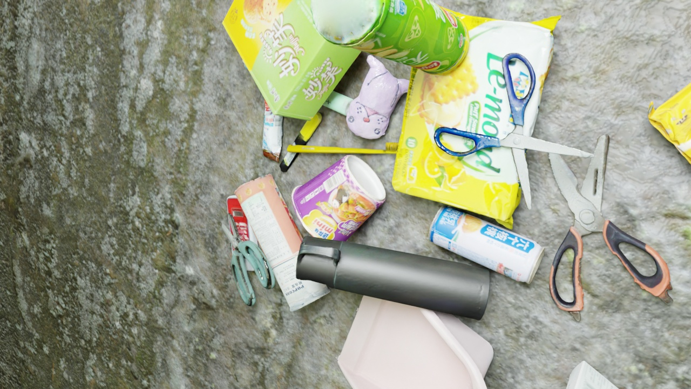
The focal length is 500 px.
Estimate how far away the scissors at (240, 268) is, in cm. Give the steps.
Opposite edges: (228, 215), (265, 288)
Real size across the view ≈ 14.0 cm
Size in the image = √((265 − 228)² + (288 − 215)²) = 82 px
Depth = focal length × real size ÷ size in the image = 500 × 14.0 ÷ 82 = 85.4 cm
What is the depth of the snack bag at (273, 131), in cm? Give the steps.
Opposite edges: (265, 101), (276, 161)
Real size across the view ≈ 9.9 cm
Size in the image = √((276 − 265)² + (161 − 101)²) = 61 px
Depth = focal length × real size ÷ size in the image = 500 × 9.9 ÷ 61 = 81.1 cm
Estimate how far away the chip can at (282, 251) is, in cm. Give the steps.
Opposite edges: (250, 181), (311, 302)
Real size across the view ≈ 22.0 cm
Size in the image = √((311 − 250)² + (302 − 181)²) = 136 px
Depth = focal length × real size ÷ size in the image = 500 × 22.0 ÷ 136 = 80.9 cm
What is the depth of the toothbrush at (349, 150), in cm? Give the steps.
Opposite edges: (287, 148), (397, 148)
Real size across the view ≈ 16.3 cm
Size in the image = 397 − 287 = 110 px
Depth = focal length × real size ÷ size in the image = 500 × 16.3 ÷ 110 = 74.1 cm
